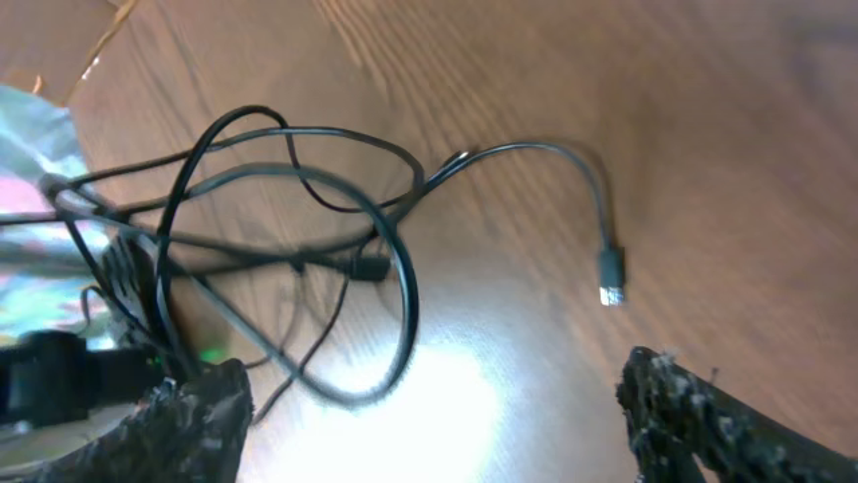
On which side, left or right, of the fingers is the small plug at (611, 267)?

right

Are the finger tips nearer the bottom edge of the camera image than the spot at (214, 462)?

no

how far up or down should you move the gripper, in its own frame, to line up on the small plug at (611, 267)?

down: 7.8cm

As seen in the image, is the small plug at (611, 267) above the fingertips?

yes

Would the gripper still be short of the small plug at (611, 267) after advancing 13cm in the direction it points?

yes

